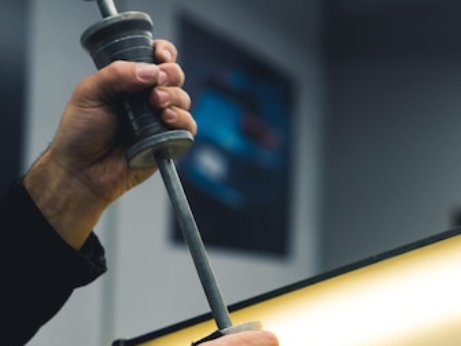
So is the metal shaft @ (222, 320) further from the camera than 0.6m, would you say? yes
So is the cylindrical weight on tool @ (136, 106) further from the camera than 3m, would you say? no
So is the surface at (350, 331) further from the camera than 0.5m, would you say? yes
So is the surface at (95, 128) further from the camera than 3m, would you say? no
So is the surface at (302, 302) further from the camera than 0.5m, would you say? yes
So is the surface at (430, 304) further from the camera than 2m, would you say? no
